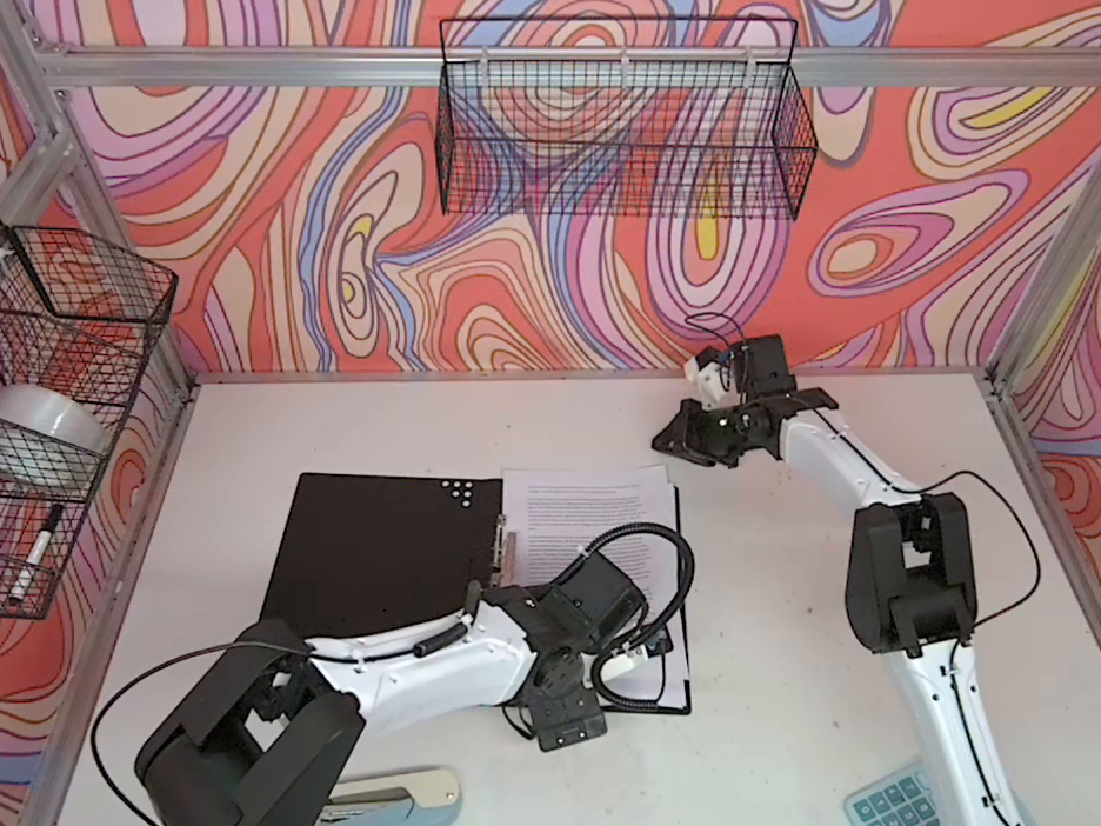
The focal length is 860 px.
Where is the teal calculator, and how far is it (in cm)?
(895, 815), 83.4 cm
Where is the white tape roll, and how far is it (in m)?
(46, 408), 0.754 m
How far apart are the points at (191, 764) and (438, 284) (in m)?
0.793
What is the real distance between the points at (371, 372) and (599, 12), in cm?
58.3
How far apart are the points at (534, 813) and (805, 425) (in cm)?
46.9
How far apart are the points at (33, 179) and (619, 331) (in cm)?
72.8
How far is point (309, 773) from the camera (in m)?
0.461
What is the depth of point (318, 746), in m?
0.458
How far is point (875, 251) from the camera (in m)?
1.144
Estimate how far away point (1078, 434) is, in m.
1.110
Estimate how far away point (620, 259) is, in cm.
114.4
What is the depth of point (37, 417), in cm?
75.1
